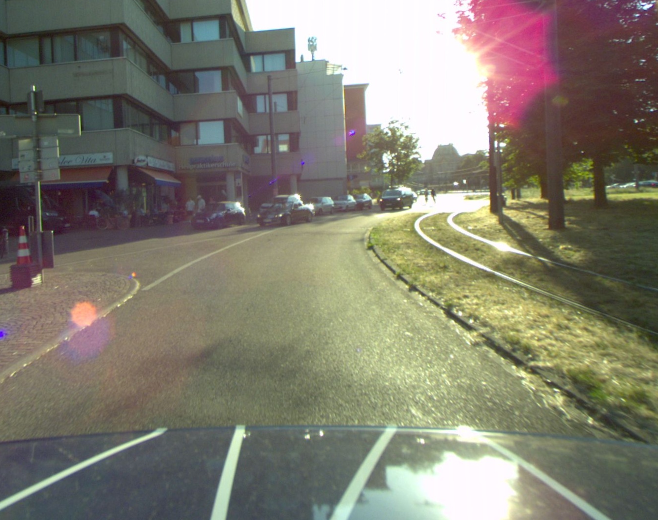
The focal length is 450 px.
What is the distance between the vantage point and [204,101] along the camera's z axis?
3118 centimetres

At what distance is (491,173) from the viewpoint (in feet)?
83.5

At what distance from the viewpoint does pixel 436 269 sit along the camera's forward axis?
1003 cm

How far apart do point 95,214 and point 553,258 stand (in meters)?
20.5

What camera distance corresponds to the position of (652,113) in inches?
765

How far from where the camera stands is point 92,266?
447 inches

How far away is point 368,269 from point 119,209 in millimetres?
17927

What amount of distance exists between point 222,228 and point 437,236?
11.8m

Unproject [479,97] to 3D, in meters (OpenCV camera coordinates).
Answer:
(12.51, -14.12, 40.54)

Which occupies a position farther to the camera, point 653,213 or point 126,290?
point 653,213

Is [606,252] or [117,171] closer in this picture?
[606,252]

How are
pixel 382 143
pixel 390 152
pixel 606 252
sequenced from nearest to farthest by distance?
pixel 606 252, pixel 382 143, pixel 390 152

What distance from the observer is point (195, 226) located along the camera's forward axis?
23.5m

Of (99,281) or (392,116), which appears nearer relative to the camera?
(99,281)

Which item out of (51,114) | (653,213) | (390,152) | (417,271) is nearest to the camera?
(417,271)

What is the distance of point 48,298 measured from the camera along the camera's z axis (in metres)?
7.34

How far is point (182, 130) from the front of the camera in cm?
3205

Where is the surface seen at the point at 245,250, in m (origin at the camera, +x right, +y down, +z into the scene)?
(-2.75, -0.29, 13.99)

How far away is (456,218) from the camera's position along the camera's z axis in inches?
1016

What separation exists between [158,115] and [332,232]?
1717cm

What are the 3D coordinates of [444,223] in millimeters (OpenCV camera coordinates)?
(5190, -1869, 22891)

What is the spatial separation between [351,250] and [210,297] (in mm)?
6823

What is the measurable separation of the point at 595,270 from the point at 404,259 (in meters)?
3.71
